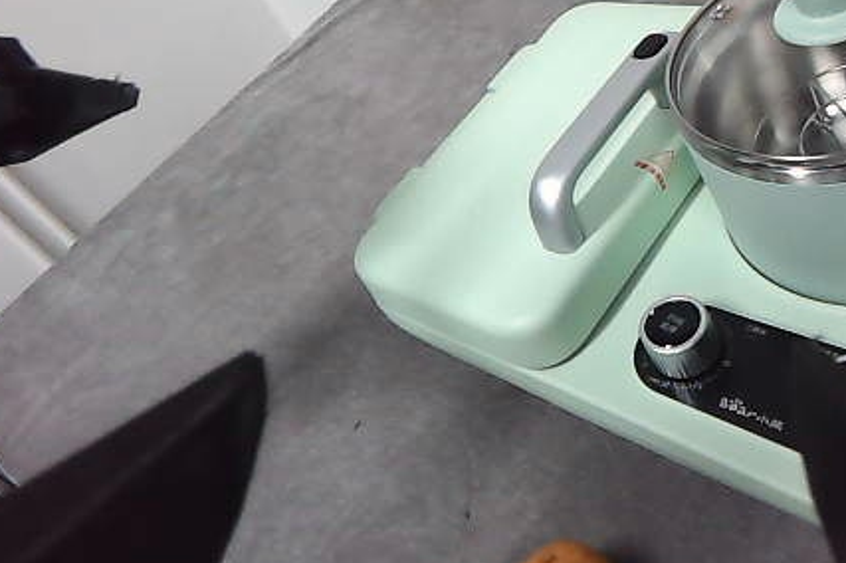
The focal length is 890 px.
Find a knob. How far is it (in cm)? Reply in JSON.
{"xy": [680, 336], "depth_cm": 40.1}
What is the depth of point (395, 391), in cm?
56.1
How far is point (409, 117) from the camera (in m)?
0.798
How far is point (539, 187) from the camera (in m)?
0.442
